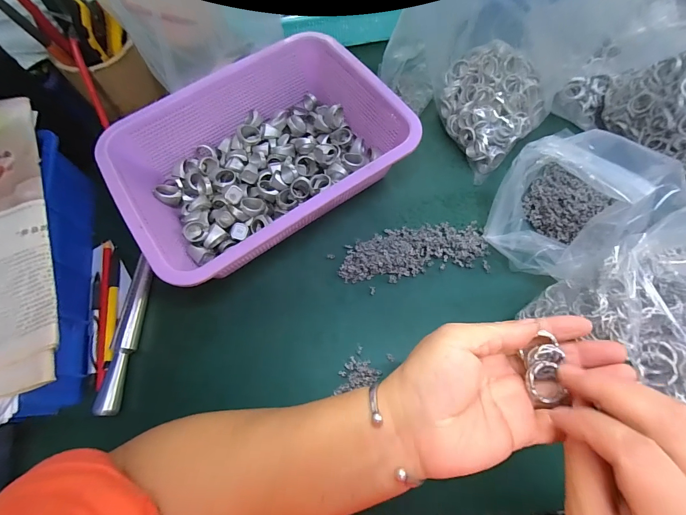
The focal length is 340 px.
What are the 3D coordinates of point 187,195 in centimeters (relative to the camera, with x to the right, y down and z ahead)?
(-18.4, -7.3, 40.4)

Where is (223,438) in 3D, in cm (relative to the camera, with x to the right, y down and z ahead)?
(-7.4, 11.3, 21.2)

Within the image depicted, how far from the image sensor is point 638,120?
383mm

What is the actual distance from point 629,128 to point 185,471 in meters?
0.543

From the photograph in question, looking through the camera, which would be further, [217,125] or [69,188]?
[217,125]

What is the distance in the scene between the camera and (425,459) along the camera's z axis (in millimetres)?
185

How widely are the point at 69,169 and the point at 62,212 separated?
6.4 centimetres

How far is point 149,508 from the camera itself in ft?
0.582

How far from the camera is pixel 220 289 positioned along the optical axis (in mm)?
371

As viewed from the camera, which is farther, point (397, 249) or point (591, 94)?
point (591, 94)

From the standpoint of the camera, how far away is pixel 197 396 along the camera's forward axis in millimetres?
339

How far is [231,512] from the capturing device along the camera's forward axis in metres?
0.192

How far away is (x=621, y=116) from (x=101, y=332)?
0.640 meters

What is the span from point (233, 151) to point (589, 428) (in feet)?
1.397

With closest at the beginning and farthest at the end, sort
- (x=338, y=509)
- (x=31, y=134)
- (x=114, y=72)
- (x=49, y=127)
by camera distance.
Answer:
(x=338, y=509), (x=31, y=134), (x=49, y=127), (x=114, y=72)

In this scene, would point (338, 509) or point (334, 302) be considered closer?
point (338, 509)

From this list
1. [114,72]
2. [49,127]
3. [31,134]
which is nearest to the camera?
[31,134]

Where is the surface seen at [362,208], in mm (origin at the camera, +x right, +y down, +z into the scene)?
(24, -59, 410)

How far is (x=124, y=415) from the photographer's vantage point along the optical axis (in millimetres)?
340

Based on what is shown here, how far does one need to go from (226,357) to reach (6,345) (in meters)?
0.170

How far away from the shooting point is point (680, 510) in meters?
0.133

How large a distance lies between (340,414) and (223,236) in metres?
0.238

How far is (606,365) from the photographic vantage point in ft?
0.680
